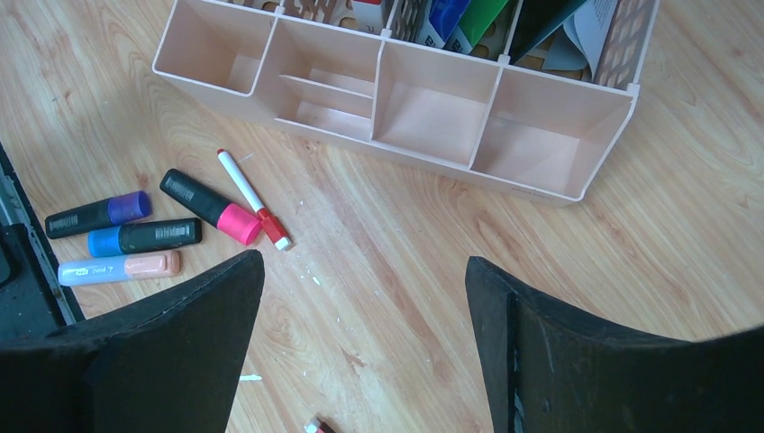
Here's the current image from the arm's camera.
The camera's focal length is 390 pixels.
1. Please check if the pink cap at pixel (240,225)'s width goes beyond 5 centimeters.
no
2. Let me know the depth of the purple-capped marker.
35.5 centimeters
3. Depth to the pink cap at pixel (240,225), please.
33.6 centimeters
